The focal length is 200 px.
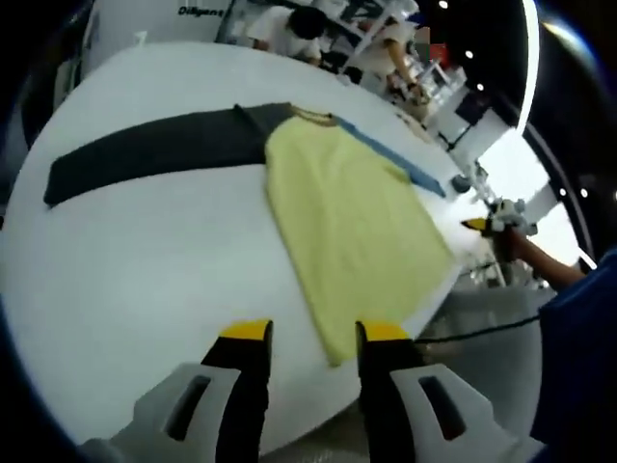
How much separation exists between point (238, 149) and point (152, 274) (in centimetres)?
16.1

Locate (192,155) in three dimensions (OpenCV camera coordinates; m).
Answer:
(-0.123, -0.078, 0.171)

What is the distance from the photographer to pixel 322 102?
0.434 meters

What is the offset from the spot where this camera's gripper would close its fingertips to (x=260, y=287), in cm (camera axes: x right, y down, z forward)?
(-4.5, 0.0, 5.3)

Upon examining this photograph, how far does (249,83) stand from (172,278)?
1.097ft

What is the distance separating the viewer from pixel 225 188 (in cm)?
18.9

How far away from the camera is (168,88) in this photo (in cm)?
16.7

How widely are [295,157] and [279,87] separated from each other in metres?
0.208

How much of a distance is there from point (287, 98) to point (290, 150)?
164 millimetres

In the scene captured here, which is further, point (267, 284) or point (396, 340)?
point (267, 284)

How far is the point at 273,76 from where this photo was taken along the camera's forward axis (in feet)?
1.113

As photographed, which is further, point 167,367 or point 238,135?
point 238,135

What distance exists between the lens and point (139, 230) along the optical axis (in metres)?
0.119

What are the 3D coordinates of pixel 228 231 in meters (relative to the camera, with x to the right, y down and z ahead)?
(-0.077, -0.002, 0.177)

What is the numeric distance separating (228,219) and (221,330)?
100 mm

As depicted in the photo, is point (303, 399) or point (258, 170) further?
point (258, 170)

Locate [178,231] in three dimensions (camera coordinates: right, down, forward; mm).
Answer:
(-112, -1, 144)

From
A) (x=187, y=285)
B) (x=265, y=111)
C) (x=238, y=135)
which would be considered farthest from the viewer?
(x=265, y=111)

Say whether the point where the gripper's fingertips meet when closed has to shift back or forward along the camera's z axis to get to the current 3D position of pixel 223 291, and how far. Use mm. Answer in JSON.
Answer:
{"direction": "forward", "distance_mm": 29}

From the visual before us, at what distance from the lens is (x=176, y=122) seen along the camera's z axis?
0.168 metres

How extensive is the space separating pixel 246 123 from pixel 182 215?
155 mm

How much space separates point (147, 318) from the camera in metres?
0.102

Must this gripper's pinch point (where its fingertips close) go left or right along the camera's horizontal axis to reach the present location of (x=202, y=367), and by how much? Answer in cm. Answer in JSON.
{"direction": "left", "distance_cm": 3.6}

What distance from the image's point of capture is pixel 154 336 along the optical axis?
0.330 ft

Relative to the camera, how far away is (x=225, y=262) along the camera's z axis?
16.4 centimetres

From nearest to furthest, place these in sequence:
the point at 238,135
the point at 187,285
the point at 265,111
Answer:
the point at 187,285 → the point at 238,135 → the point at 265,111

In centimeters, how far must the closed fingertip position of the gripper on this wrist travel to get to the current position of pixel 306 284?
8.3
